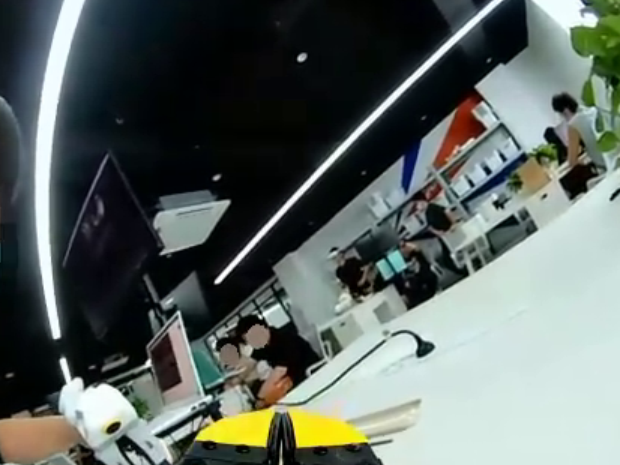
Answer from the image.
Q: camera distance: the spot at pixel column 358, row 165 less than the spot at pixel column 197, row 191? Answer yes or no.
A: no
Q: How much distance separates the camera from the spot at pixel column 86, row 54 (metres)?
A: 1.61 metres
Q: how far away is the spot at pixel column 353, row 167 from the camera in this shot
(in metres)
A: 5.30 metres
Q: From the camera's point of view, is the spot at pixel column 521, row 125 or the spot at pixel column 449, row 98 farther away?
A: the spot at pixel column 449, row 98
Q: dist the spot at pixel column 545, row 191 to the spot at pixel column 358, row 165 (metres)?
A: 3.45 metres
Q: What's the camera depth reading for the spot at pixel column 545, row 191 (metres)?
A: 2.19 metres
